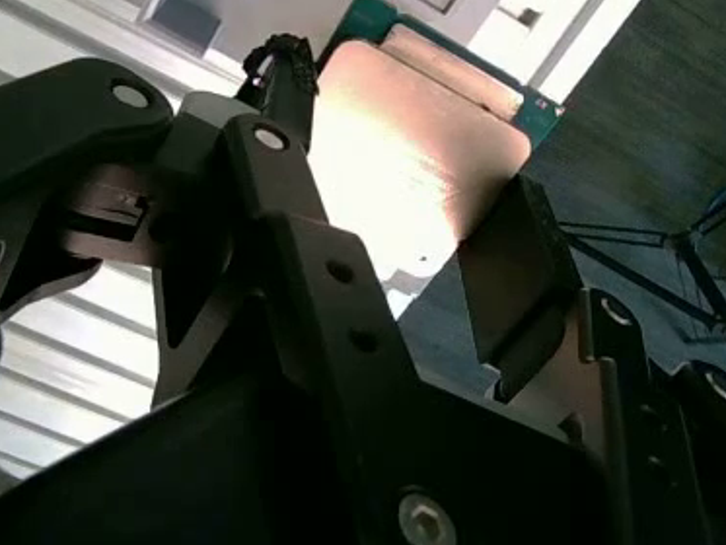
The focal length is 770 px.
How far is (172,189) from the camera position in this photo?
0.106 meters

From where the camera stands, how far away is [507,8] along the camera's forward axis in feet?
1.182

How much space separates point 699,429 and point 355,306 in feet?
0.191

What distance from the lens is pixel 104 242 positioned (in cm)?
10.7

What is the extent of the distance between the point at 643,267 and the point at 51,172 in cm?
137.1

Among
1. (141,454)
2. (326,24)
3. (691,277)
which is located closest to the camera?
(141,454)

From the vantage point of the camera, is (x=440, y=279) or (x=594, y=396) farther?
(x=440, y=279)

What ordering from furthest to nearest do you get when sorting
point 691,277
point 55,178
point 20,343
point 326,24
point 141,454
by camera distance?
point 691,277
point 20,343
point 326,24
point 55,178
point 141,454

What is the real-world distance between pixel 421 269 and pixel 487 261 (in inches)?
0.71

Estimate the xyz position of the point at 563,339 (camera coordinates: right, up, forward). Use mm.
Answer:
(31, -10, 121)

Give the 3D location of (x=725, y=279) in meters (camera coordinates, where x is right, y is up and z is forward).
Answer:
(0.665, -0.011, 1.429)

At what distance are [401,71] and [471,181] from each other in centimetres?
2.8

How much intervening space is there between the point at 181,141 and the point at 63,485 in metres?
0.059

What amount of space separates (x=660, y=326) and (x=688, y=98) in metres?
0.499

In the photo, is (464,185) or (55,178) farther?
(464,185)

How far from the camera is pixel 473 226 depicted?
0.160 meters

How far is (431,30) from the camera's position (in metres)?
0.138

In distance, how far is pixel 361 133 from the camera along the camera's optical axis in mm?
146

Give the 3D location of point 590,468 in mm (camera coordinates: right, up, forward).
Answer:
(26, -22, 92)

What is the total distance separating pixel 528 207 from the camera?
0.146m

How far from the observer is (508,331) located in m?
0.138

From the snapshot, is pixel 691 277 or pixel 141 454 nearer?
pixel 141 454

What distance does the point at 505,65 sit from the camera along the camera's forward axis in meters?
0.377
